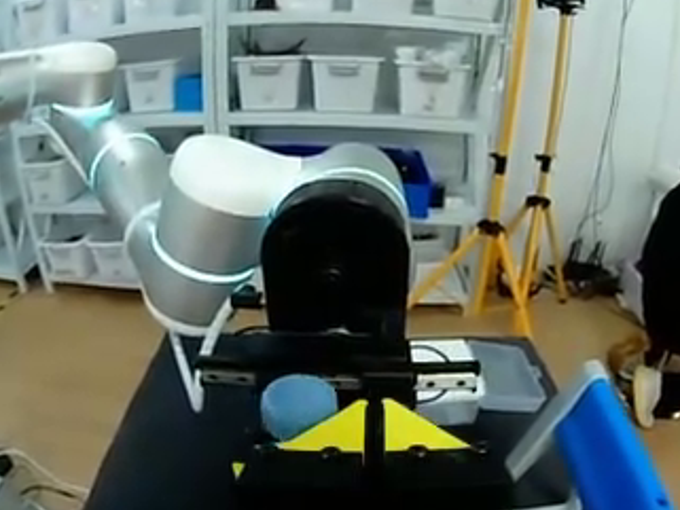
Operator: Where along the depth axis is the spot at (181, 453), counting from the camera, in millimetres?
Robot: Around 555 millimetres.
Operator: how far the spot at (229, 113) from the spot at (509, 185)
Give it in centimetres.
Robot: Around 152.0 centimetres.
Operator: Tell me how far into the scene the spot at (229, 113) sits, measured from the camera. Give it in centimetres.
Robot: Around 175.9 centimetres.
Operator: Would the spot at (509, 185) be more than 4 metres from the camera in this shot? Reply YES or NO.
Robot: NO.
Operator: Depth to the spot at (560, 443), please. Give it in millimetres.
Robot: Around 336 millimetres.
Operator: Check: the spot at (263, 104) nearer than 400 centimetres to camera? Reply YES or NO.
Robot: YES.
